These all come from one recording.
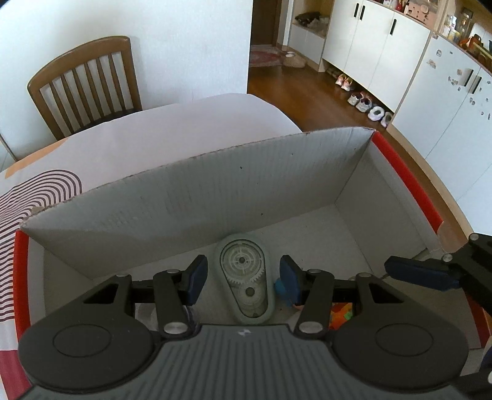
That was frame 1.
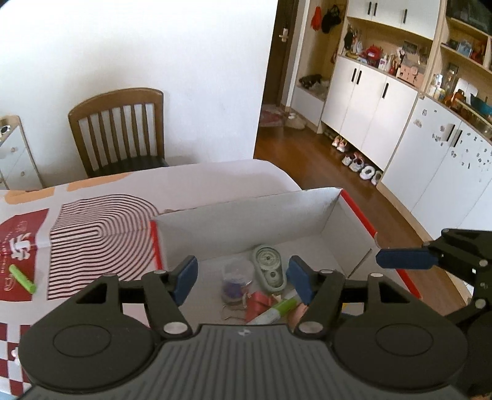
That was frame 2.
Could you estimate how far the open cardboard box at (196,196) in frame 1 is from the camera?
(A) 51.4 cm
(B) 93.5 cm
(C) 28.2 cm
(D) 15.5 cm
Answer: (D)
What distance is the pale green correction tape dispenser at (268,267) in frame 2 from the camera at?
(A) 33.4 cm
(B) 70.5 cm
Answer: (A)
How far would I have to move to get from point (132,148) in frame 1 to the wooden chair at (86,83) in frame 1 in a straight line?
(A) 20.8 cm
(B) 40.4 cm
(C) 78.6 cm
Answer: (C)
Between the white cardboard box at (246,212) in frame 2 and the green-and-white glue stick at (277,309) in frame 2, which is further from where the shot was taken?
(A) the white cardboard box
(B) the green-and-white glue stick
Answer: (A)
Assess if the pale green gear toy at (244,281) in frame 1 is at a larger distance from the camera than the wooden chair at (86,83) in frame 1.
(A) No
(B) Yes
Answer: (A)
